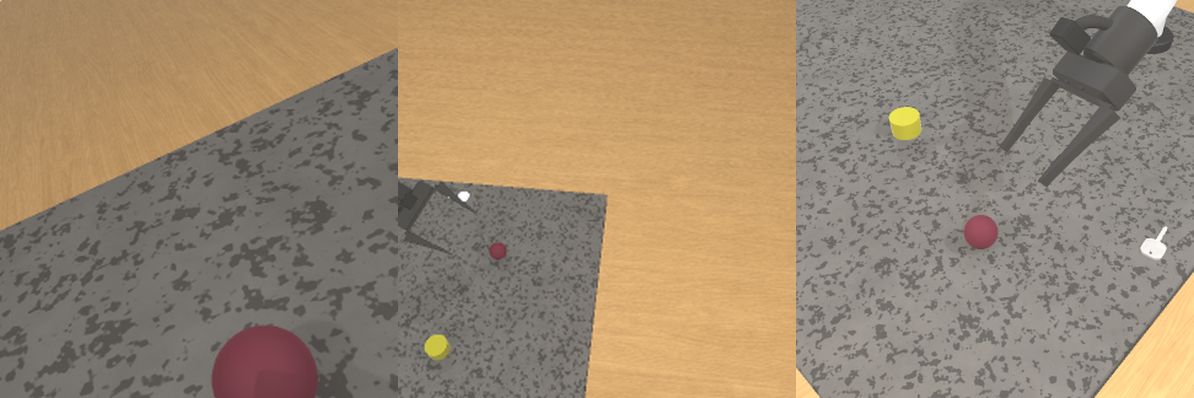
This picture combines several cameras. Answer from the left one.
[request] depth of the spot at pixel [29, 105]
Reply in plain English.
[reply] About 2.52 metres.
[request] For the ball near [264, 379] and the spot at pixel [283, 214], which is farther from the camera? Reply in plain English.
[reply] The spot at pixel [283, 214] sits farther back.
[request] Estimate depth: the spot at pixel [178, 102]. Reply in plain English.
[reply] 2.03 metres, roughly.
[request] Tell me how far into the scene the spot at pixel [326, 47] sits, measured from the camera. Reply in plain English.
[reply] Maybe 1.95 metres.
[request] How much further away from here is the spot at pixel [50, 119] than the spot at pixel [283, 339]? Reply in plain English.
[reply] Roughly 2.10 metres.
[request] Could you estimate how far the spot at pixel [215, 11] is from the camera? Reply in plain English.
[reply] Depth: 2.62 metres.
